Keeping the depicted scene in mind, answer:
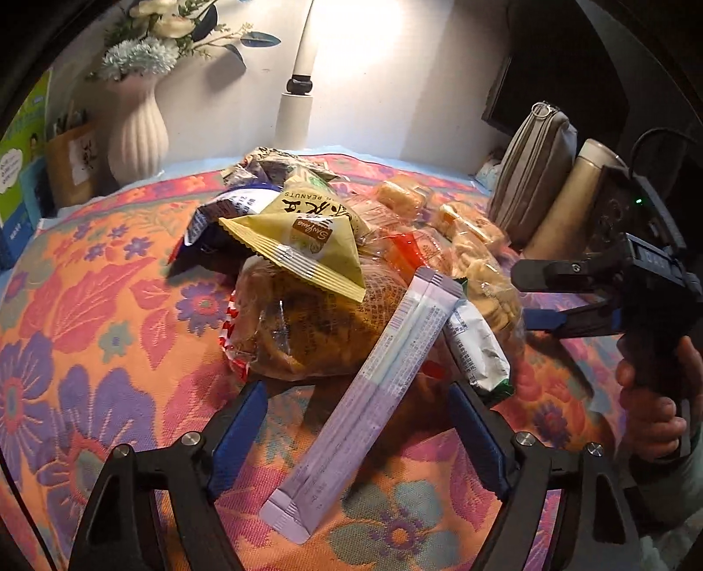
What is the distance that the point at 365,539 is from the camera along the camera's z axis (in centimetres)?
9.0

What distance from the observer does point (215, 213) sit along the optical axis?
0.508ft

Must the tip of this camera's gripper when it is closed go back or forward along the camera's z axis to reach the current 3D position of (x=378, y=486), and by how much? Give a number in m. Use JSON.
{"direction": "back", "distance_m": 0.021}

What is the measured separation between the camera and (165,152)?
0.26m

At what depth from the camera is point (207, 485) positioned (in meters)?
0.05

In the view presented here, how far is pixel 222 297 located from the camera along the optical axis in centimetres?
16.6

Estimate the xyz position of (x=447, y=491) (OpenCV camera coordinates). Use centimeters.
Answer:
(4.9, 9.5, 11.2)

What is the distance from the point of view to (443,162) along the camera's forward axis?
1.826 ft

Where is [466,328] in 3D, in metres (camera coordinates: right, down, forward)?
(0.053, 0.009, 0.117)

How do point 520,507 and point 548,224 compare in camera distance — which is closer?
point 520,507

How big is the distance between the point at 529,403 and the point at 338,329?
154 millimetres

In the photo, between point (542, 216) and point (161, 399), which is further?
point (542, 216)

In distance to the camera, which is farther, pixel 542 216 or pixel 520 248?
pixel 520 248

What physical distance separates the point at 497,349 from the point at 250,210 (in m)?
0.16

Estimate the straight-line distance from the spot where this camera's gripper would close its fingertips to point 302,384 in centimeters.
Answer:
2.9

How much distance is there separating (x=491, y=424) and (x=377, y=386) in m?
0.05

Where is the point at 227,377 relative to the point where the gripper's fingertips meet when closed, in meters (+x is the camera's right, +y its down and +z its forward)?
(-0.067, 0.001, 0.001)

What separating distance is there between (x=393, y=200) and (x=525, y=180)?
0.17 m

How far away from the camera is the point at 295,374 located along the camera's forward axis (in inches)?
4.45

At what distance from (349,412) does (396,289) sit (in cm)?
7.3

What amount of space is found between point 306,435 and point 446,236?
256 mm

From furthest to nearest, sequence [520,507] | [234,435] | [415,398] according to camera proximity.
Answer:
1. [415,398]
2. [234,435]
3. [520,507]

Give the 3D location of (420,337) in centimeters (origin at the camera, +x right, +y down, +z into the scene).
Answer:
(2.9, 1.1, 11.2)

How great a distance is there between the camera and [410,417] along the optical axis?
139mm

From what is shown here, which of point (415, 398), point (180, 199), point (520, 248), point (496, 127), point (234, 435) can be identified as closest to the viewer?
point (234, 435)

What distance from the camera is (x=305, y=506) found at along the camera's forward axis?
94 mm

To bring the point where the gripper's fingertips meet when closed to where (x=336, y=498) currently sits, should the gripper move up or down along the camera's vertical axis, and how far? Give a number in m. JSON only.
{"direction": "down", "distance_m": 0.052}
